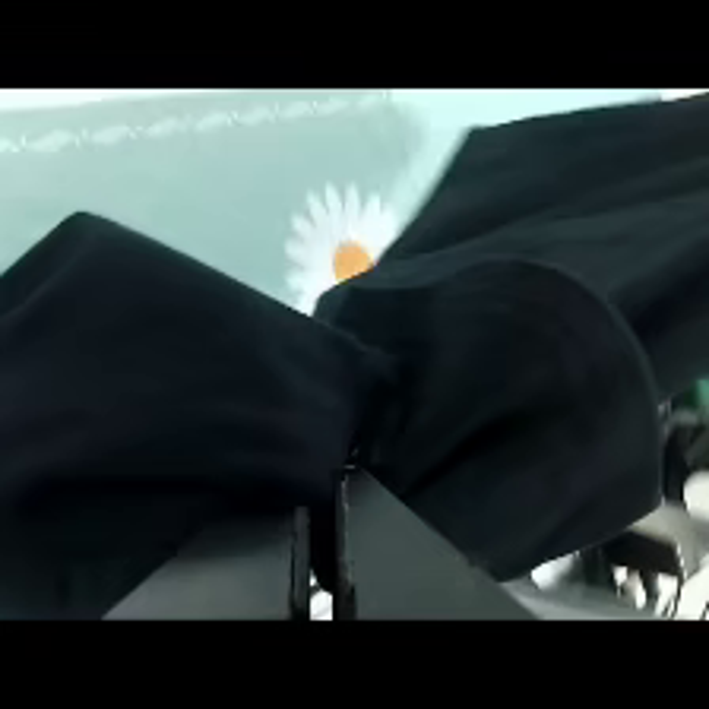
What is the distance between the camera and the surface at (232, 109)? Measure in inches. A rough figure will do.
19in
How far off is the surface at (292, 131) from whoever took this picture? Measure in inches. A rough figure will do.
20in
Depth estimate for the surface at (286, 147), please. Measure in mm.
508mm
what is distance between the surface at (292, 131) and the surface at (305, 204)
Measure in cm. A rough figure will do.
5cm
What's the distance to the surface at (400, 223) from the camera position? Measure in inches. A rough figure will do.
22in
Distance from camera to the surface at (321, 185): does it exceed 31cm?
Yep
